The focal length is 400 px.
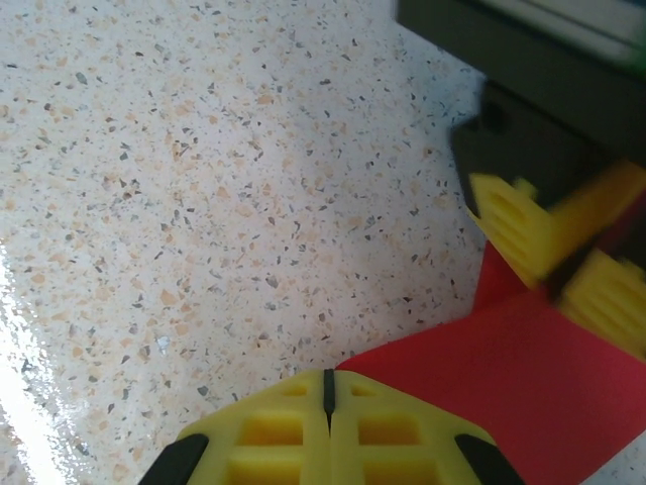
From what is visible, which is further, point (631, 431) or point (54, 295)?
point (631, 431)

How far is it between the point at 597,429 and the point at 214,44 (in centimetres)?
20.1

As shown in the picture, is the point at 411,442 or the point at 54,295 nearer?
the point at 411,442

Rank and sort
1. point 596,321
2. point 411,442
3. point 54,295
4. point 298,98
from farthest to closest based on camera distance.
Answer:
point 298,98 > point 54,295 > point 596,321 > point 411,442

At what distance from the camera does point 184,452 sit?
0.057 metres

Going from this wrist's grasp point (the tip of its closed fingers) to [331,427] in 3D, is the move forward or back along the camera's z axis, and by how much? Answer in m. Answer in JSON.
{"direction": "back", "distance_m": 0.029}

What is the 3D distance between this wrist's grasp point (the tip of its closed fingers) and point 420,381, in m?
0.051

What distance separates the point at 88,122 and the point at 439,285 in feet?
0.432

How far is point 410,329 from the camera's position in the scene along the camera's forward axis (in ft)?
0.460

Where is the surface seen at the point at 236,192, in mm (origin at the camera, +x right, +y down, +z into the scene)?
(-30, -18, 134)

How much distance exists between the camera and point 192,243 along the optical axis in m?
0.128

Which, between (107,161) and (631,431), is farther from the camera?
(631,431)

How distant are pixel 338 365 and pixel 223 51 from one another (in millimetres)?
117

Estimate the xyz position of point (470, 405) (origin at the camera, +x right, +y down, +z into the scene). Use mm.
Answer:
(51, 55, 136)

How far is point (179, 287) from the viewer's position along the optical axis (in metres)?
0.124

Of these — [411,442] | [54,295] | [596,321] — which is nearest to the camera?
[411,442]

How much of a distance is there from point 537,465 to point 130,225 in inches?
6.42

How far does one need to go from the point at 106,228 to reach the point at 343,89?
0.317 feet

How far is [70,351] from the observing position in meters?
0.114

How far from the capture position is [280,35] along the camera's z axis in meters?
0.147

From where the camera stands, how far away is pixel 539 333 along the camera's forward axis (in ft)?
0.473

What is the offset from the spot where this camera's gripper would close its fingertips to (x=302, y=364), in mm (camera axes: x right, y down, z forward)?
(-9, 4, 37)

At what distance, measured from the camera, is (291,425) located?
0.227 feet

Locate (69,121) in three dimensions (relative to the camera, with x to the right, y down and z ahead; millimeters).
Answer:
(-81, -40, 125)

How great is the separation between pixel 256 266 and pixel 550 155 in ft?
0.304

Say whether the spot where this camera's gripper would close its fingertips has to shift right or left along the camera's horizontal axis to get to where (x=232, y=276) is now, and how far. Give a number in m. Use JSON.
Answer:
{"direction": "left", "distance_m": 0.031}

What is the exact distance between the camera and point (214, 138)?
13.5 cm
